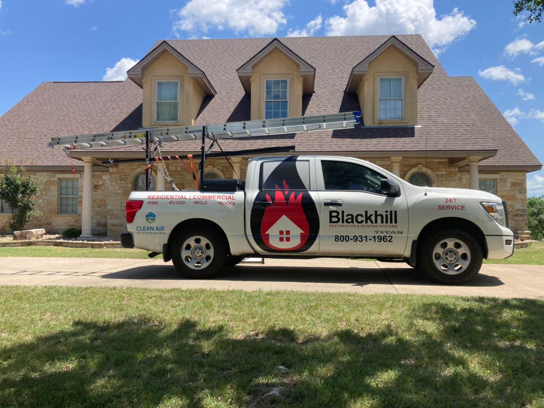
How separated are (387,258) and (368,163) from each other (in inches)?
64.0

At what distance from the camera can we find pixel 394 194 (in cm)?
596

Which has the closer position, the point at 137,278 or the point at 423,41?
the point at 137,278

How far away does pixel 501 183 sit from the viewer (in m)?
14.7

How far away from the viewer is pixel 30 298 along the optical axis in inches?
178

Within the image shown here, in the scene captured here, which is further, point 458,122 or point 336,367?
point 458,122

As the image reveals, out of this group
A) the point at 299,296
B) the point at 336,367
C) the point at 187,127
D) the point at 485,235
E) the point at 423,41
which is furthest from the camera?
the point at 423,41

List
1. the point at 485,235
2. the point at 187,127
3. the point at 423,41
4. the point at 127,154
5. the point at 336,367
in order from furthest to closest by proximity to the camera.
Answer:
the point at 423,41
the point at 127,154
the point at 187,127
the point at 485,235
the point at 336,367

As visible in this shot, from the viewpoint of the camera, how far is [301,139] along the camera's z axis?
12.9 meters

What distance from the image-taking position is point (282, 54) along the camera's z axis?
13578 millimetres

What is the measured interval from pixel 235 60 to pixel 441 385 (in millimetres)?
17227

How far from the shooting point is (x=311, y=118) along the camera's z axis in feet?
24.6

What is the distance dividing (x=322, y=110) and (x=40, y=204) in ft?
40.9

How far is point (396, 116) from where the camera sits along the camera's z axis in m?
13.3

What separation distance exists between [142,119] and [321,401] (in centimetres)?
1354

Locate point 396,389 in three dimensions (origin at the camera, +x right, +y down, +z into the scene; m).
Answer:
(0.77, 1.14, 2.34)

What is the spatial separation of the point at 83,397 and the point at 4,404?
0.42 m

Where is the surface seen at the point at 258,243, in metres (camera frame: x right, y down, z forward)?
(-0.22, 0.64, 6.13)

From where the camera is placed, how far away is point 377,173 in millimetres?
6168

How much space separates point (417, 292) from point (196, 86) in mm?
11689

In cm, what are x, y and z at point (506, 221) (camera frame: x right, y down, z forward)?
(370, 27, 600)

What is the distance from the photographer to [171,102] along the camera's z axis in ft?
45.5

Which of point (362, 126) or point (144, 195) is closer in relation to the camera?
point (144, 195)
